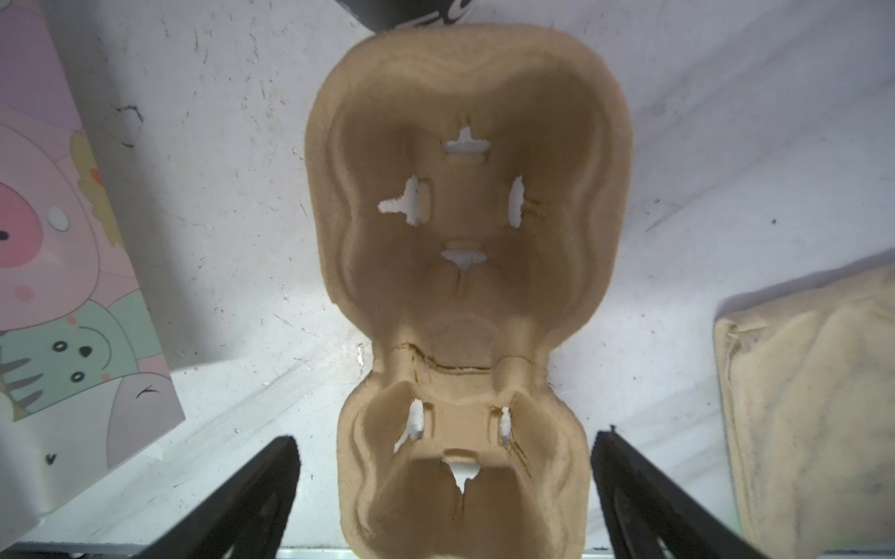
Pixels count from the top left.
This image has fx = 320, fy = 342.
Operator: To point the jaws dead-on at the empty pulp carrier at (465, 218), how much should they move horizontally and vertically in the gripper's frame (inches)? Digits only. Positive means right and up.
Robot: (0.5, 1.6)
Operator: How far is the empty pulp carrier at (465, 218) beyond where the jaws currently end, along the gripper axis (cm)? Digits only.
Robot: 8.4
